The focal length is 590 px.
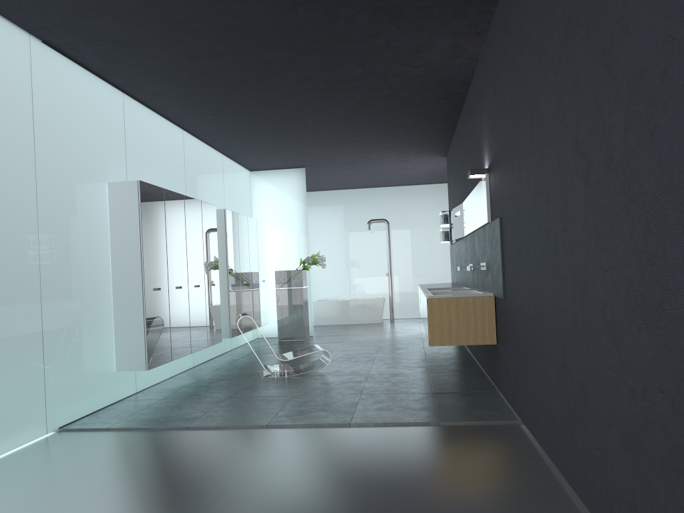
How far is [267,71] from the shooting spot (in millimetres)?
6937

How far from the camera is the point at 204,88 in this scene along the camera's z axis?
7.46m

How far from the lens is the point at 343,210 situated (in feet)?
55.8

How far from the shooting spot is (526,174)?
4.54 m

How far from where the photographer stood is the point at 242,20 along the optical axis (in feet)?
18.2

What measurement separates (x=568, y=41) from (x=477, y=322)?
12.2 feet

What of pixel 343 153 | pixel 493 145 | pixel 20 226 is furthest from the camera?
pixel 343 153

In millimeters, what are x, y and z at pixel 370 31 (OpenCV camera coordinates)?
(285, -2382, 5935)

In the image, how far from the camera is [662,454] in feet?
7.38

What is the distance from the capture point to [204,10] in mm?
5293

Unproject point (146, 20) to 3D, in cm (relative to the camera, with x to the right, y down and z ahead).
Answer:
(-179, -229, 544)

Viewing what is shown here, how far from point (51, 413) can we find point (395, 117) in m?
6.37

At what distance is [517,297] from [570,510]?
6.99 feet

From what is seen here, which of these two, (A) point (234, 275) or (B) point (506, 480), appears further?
(A) point (234, 275)

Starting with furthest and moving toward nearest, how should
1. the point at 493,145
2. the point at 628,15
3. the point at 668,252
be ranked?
1. the point at 493,145
2. the point at 628,15
3. the point at 668,252

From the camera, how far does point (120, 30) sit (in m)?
5.63

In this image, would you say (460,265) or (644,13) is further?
(460,265)

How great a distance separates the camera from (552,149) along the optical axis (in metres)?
3.69

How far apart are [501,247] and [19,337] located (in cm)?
454

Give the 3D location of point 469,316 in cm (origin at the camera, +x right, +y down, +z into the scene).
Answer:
(140, 52, 650)

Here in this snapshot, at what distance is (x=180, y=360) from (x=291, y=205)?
5.37m

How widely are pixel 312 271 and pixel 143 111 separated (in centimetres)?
952

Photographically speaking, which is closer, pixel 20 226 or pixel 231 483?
pixel 231 483
